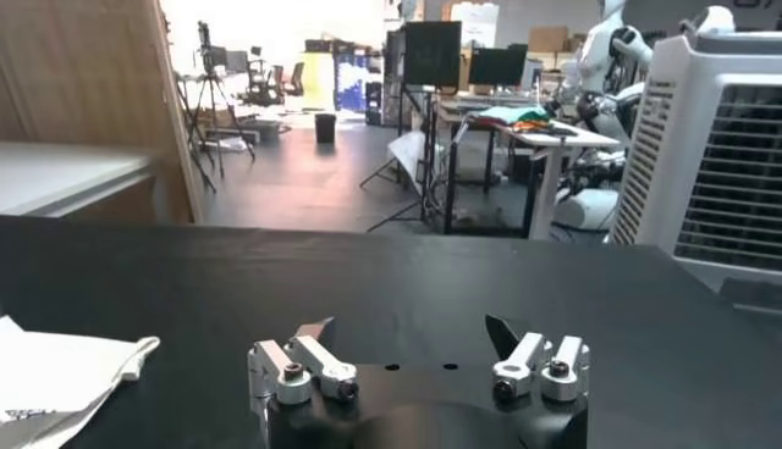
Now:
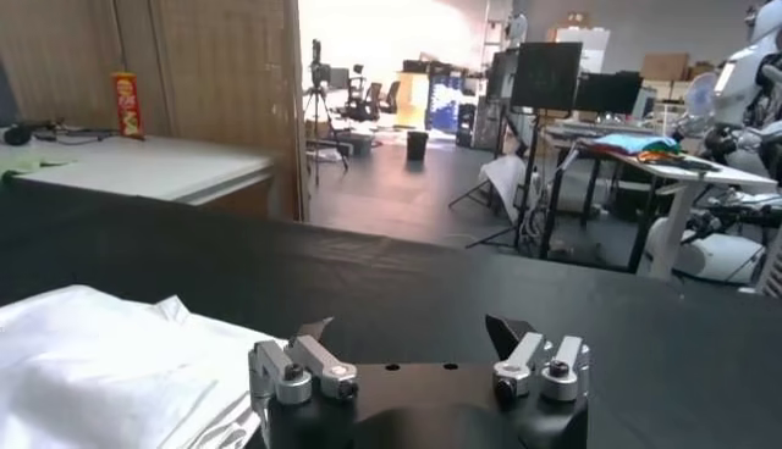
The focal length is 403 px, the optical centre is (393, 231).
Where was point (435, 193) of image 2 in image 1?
[347, 174]
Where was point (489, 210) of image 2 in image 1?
[398, 186]
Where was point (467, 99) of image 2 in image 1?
[373, 77]
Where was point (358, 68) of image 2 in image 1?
[256, 51]
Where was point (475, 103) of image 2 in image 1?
[381, 80]
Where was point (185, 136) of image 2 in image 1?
[47, 138]
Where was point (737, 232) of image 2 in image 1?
[608, 185]
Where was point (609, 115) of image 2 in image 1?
[500, 87]
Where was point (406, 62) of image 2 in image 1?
[308, 42]
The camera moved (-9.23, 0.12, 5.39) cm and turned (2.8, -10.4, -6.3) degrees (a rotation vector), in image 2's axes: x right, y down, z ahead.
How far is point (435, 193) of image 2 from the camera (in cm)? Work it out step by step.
Match in image 1: (347, 174)
Lens distortion: small
With the camera's turn undone = (347, 174) rotated by (-2.8, 10.4, 6.3) degrees = (426, 193)
Parallax in x = 426 - 435 = -9 px, too small to triangulate
Depth by eye ≈ 390.8 cm
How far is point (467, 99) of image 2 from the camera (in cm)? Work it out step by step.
Match in image 1: (373, 77)
Lens distortion: small
With the camera's turn undone = (373, 77) rotated by (-2.8, 10.4, 6.3) degrees = (462, 100)
Parallax in x = 462 - 467 = -5 px, too small to triangulate
Depth by eye ≈ 621.9 cm
